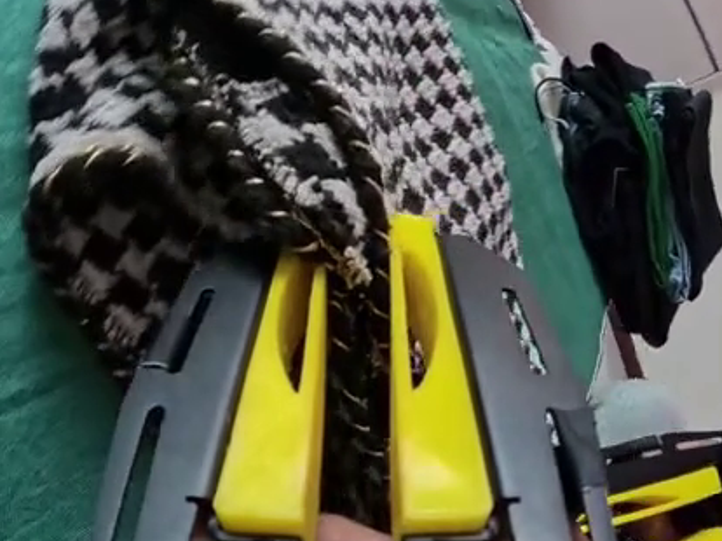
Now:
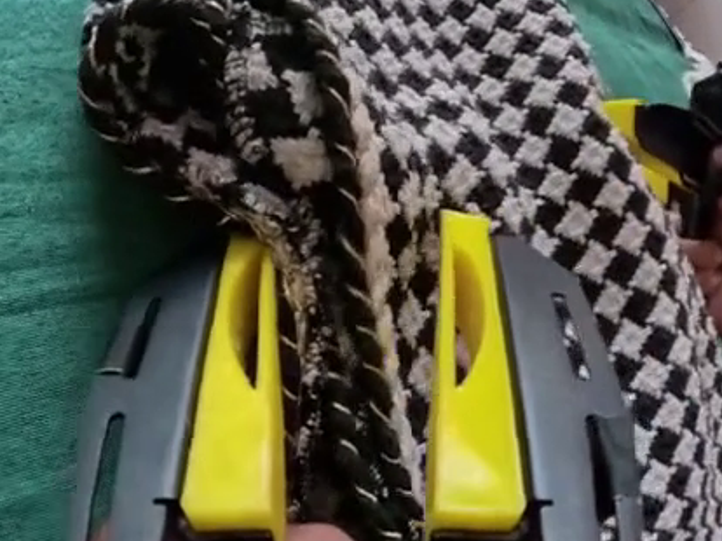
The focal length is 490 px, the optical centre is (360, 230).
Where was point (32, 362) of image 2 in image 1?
[63, 433]
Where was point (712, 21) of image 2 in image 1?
[558, 3]
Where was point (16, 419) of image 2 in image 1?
[61, 484]
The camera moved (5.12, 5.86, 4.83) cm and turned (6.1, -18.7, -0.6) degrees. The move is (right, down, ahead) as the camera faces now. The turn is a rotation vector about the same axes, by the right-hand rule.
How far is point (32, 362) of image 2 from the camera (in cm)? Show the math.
Match in image 1: (63, 433)
Lens distortion: too large to triangulate
Estimated depth ≈ 14.9 cm
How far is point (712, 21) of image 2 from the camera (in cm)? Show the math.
Match in image 1: (558, 3)
Lens distortion: too large to triangulate
Estimated depth ≈ 228.5 cm
